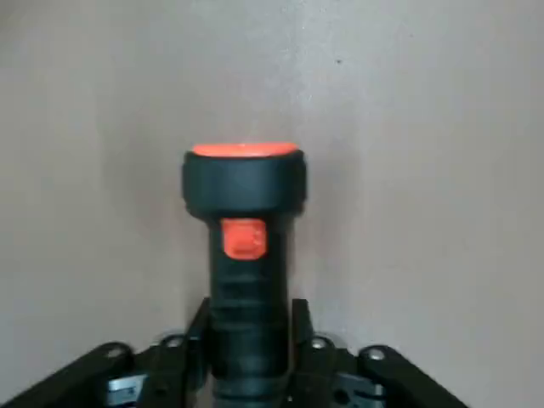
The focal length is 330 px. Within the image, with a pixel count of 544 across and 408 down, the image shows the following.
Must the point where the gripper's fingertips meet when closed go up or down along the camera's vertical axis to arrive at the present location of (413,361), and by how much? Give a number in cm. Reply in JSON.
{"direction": "down", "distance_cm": 3.7}

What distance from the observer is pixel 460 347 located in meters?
0.186

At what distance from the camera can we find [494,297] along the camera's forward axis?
0.182 m

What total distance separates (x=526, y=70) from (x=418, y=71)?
0.055 metres

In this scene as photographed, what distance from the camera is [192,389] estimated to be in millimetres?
116

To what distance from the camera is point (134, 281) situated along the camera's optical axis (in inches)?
7.39

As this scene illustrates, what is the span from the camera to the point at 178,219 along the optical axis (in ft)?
0.601

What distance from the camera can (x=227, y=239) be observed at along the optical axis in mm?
114

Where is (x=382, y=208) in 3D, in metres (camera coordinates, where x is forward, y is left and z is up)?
(0.179, -0.059, 0.000)

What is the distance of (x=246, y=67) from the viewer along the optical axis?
173mm

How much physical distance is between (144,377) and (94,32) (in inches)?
6.86

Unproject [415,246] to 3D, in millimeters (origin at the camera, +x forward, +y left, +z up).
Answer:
(180, -78, -21)

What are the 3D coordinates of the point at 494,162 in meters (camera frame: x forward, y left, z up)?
(0.174, -0.118, 0.025)

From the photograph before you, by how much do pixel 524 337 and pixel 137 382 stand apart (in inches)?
8.10

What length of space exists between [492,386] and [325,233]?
13.2cm

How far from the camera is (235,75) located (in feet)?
0.568

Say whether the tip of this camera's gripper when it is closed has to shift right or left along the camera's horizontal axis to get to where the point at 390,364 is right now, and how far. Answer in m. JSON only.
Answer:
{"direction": "right", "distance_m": 0.043}

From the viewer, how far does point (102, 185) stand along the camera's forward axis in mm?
182

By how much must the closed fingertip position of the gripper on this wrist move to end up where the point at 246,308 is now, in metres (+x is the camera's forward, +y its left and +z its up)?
(-0.038, 0.001, 0.015)

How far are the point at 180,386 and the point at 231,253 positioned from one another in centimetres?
4.3

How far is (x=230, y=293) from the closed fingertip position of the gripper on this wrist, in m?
0.043

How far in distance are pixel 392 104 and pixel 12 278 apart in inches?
9.25
